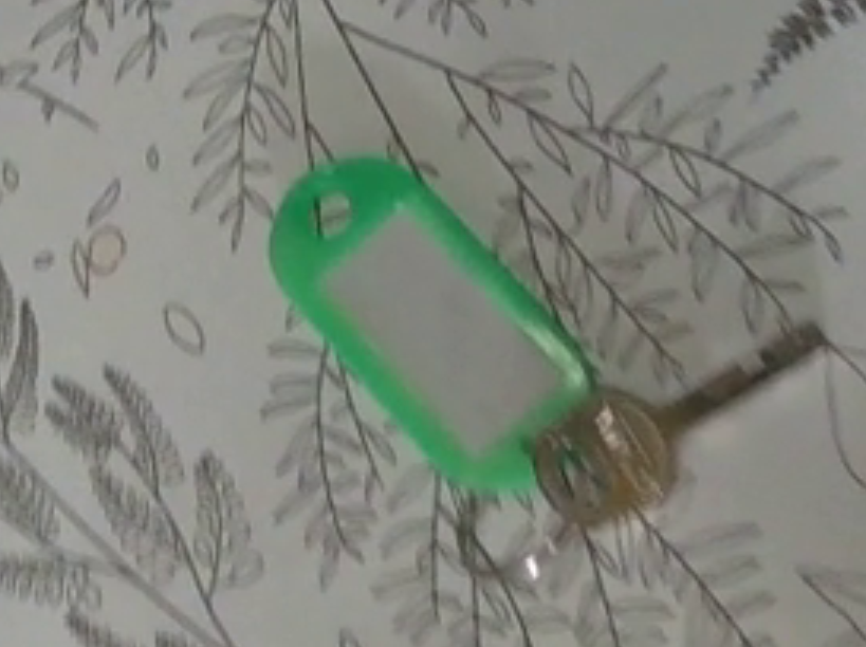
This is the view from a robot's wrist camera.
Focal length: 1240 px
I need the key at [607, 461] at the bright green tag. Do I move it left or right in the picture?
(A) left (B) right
(A)
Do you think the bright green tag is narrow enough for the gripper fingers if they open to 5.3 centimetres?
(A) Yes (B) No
(A)
